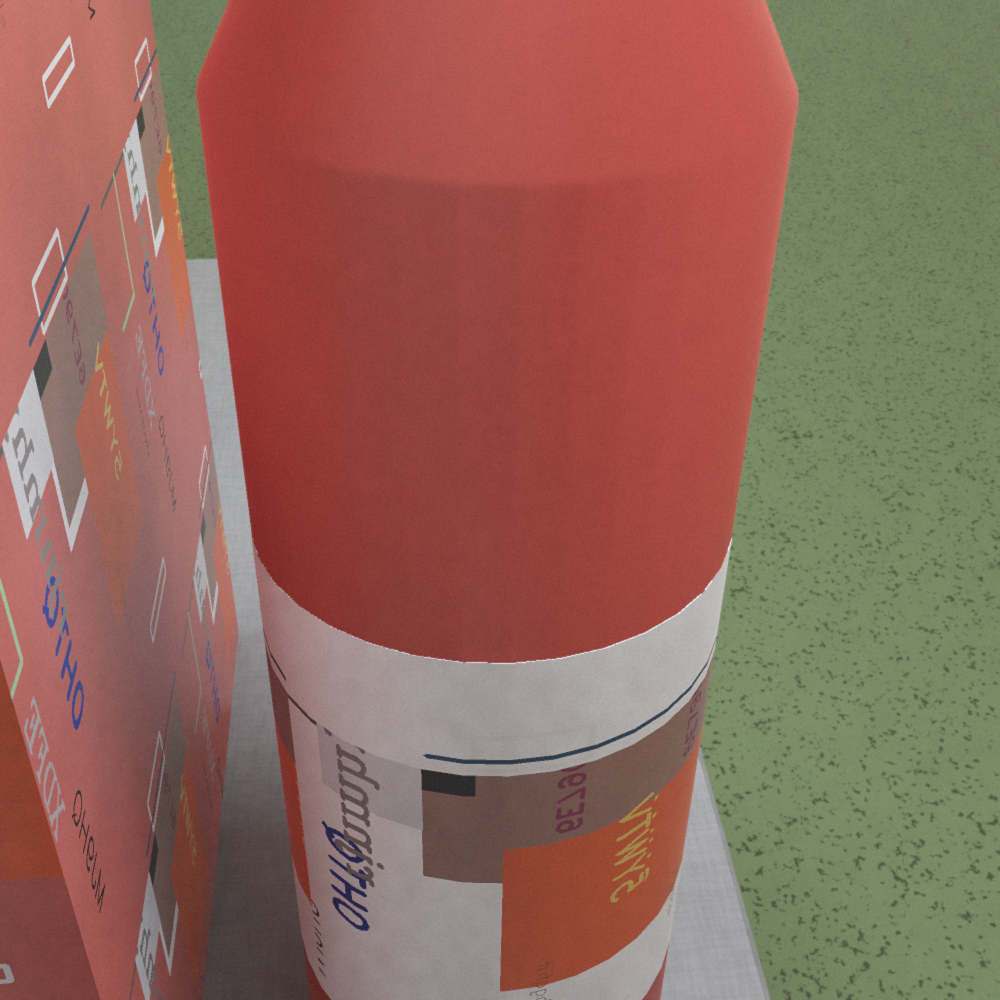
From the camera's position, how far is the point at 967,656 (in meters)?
1.47

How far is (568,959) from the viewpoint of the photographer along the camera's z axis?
0.24 metres

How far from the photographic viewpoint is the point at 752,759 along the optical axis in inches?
52.50

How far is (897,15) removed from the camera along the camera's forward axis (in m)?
3.98

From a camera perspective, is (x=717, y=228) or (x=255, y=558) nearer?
(x=717, y=228)

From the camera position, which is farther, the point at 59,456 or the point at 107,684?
the point at 107,684

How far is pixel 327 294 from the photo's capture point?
0.16 metres

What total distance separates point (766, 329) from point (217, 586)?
74.61 inches

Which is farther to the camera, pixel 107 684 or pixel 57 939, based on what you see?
pixel 107 684

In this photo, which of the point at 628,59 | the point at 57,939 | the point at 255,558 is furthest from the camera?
the point at 255,558

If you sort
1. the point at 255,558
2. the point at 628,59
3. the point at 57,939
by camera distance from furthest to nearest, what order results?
the point at 255,558
the point at 57,939
the point at 628,59

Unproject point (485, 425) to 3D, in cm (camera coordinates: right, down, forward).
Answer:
(-0.2, -1.0, 16.7)

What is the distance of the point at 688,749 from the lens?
0.23 metres

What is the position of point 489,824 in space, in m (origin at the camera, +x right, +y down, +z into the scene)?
(-0.002, 0.056, 0.214)

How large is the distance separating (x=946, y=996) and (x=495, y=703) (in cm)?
107.4

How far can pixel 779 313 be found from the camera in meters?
2.21

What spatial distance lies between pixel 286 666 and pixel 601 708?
0.06 m

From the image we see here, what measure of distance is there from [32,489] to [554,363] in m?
0.08

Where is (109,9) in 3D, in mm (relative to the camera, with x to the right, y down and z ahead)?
(-82, -103, 258)

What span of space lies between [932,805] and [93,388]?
1.23 m

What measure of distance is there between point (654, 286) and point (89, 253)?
118mm

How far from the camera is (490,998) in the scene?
24.3 centimetres

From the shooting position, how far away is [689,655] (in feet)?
0.70
